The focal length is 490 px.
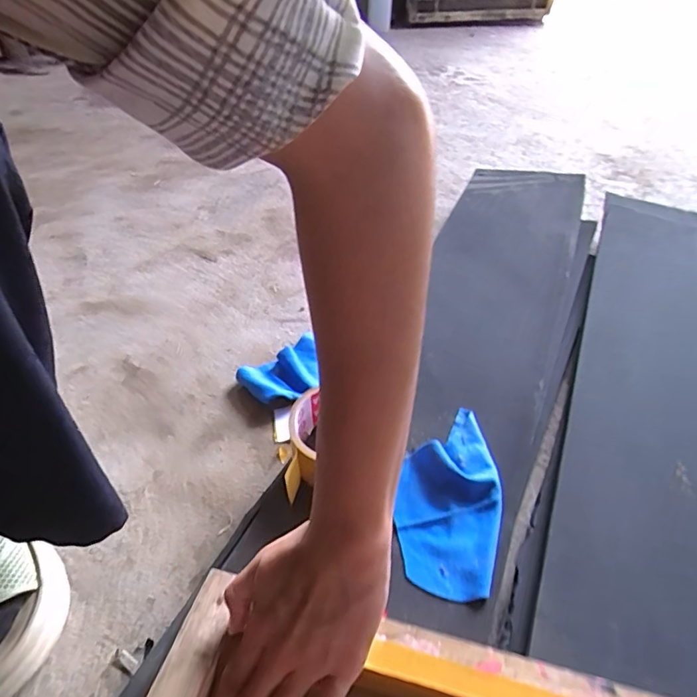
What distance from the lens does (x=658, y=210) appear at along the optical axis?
775mm

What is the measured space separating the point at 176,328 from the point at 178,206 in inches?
12.74

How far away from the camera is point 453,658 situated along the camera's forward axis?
290 millimetres

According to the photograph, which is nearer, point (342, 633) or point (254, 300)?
point (342, 633)

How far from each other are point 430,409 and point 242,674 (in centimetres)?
26.8

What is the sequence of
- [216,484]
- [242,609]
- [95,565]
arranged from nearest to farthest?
[242,609] < [95,565] < [216,484]

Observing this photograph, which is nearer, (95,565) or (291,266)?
(95,565)

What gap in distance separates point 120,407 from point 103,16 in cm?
44.9

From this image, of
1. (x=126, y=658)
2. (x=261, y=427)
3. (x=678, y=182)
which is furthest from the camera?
(x=678, y=182)

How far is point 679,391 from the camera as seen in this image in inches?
20.39

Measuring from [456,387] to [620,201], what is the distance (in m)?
0.525

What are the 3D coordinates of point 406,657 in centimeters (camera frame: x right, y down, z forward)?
(3.4, 18.2, 28.9)

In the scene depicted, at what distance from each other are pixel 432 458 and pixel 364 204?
0.895 feet

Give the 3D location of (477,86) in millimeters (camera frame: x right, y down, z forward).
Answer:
(383, -776, 1455)

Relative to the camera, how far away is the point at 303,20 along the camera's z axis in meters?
0.152

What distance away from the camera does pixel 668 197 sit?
3.042 feet

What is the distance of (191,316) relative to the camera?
2.095 ft

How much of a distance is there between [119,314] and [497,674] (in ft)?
1.860

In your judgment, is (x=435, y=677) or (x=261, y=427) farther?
(x=261, y=427)

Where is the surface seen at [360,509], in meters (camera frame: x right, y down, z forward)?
(0.006, 0.082, 0.250)

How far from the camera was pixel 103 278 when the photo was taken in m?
0.686

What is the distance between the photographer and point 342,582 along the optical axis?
0.263m

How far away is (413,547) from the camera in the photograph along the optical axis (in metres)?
0.381
